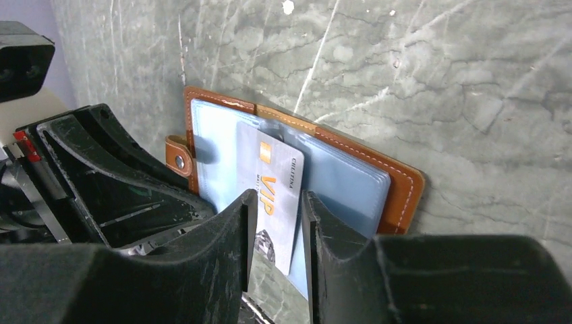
Input: How far off is pixel (38, 204) from whoever took this picture? No need to be exact.
Output: 190 mm
Input: How far back from the lens is pixel (484, 121)? No need to be exact.
Output: 96 mm
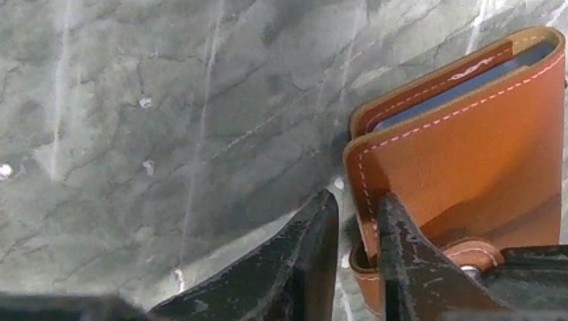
Input: How far off is pixel (179, 172) from whoever took this picture? No need to be exact.
Output: 136 mm
Input: How far back from the lens is pixel (117, 246)? No need to be exact.
Output: 138 mm
